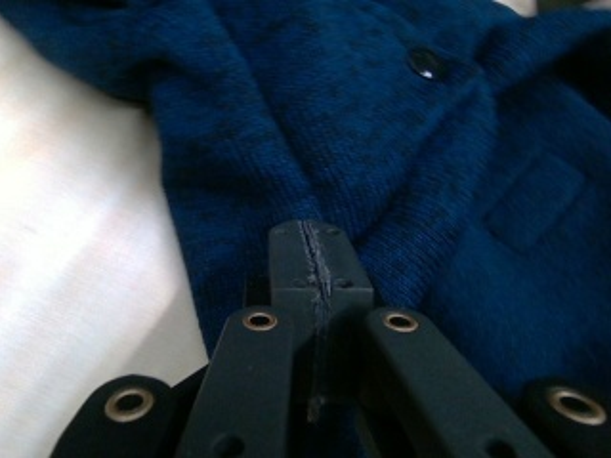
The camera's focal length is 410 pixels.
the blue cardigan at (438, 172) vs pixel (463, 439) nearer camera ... pixel (463, 439)
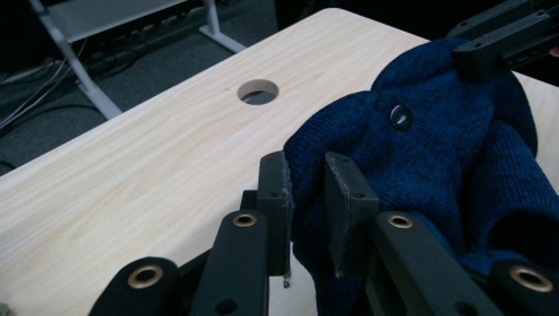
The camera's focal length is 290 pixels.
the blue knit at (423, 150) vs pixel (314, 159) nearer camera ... pixel (314, 159)
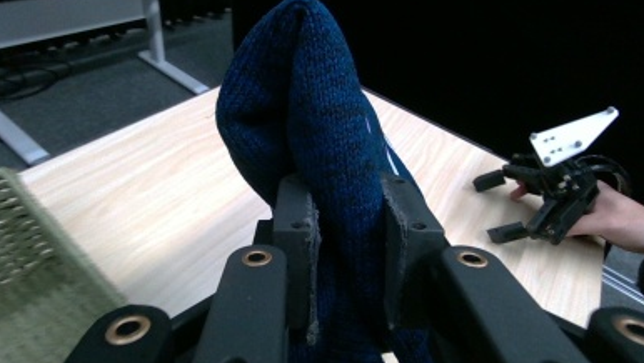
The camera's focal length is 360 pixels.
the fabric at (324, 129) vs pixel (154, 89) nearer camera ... the fabric at (324, 129)
